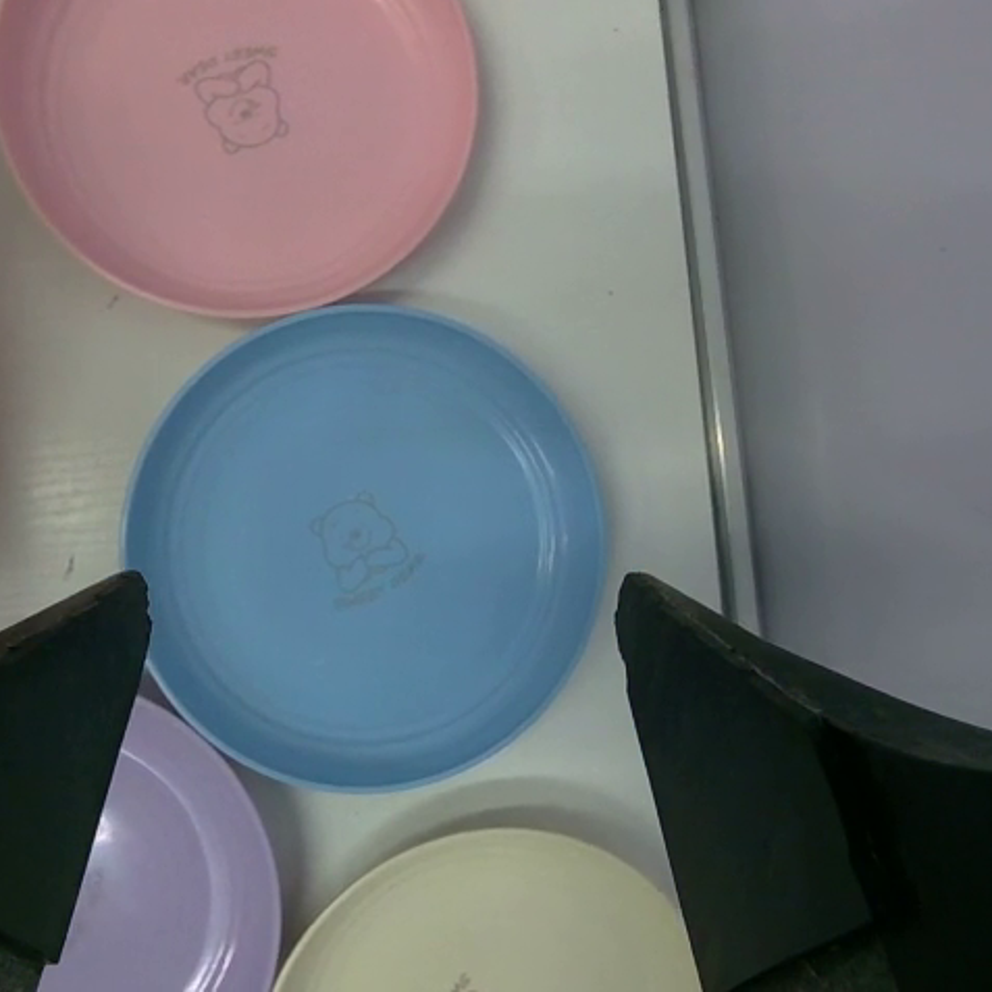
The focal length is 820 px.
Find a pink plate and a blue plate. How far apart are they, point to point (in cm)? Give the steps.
Pink plate: pixel (246, 154), depth: about 35.3 cm
Blue plate: pixel (364, 539), depth: about 35.6 cm
Offset across the image: about 17.5 cm
Depth offset = 35.6 - 35.3 = 0.3 cm
Straight-line distance = sqrt(offset across the image^2 + depth offset^2) = sqrt(17.5^2 + 0.3^2) = 17.5 cm
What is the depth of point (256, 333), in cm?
33.5
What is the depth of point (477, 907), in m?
0.36
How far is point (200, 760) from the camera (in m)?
0.33
